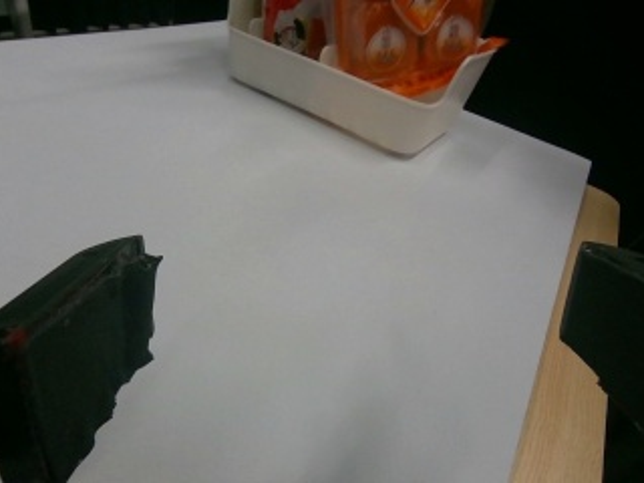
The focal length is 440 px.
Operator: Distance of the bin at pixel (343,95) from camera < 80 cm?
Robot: Yep
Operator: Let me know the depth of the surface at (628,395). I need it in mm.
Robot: Roughly 76 mm
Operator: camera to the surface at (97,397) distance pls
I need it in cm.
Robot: Roughly 6.9 cm
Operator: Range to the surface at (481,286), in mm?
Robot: Roughly 270 mm
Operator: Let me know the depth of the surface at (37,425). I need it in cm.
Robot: Roughly 5.6 cm
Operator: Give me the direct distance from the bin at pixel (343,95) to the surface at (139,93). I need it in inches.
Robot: Roughly 6.8 in
